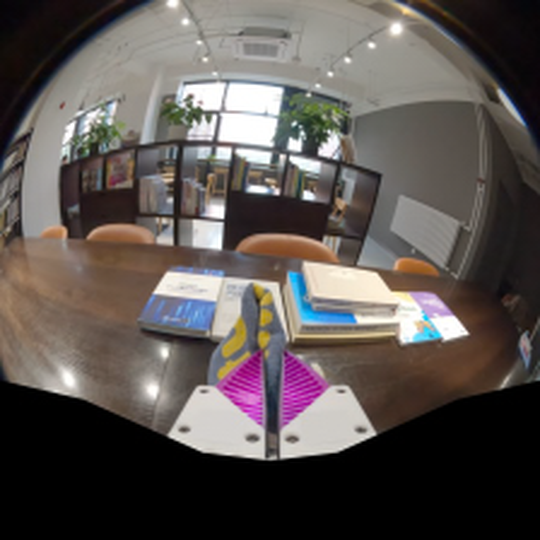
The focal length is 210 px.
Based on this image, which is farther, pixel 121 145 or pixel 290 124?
pixel 121 145

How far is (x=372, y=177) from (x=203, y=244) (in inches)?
84.56

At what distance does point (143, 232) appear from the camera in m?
0.730

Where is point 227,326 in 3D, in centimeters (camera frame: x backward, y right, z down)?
(-39.1, -8.2, 11.0)

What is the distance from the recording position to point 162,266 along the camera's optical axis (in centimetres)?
57.8

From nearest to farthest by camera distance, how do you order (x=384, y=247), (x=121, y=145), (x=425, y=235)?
1. (x=425, y=235)
2. (x=384, y=247)
3. (x=121, y=145)

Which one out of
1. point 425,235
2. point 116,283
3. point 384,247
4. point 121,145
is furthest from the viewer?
point 121,145

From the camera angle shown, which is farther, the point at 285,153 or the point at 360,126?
the point at 360,126

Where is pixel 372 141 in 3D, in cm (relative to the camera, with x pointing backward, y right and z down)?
(-370.7, 231.6, -291.4)

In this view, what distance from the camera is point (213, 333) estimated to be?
369 mm

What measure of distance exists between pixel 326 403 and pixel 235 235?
1445mm

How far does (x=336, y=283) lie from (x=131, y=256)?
0.634 meters

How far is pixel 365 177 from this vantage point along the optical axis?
1566 millimetres

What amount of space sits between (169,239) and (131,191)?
4.270 ft

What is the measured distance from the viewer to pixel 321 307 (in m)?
0.423

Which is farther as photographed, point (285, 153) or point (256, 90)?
point (256, 90)

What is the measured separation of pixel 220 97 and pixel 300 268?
5.884 metres

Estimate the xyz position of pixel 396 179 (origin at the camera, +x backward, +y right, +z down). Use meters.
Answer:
(-3.094, 2.308, -1.643)

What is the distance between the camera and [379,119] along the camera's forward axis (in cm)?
324.3

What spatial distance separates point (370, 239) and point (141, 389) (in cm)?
445.8

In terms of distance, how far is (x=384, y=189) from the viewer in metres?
3.512

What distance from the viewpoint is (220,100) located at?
412.4 centimetres

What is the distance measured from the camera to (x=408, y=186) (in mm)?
2793
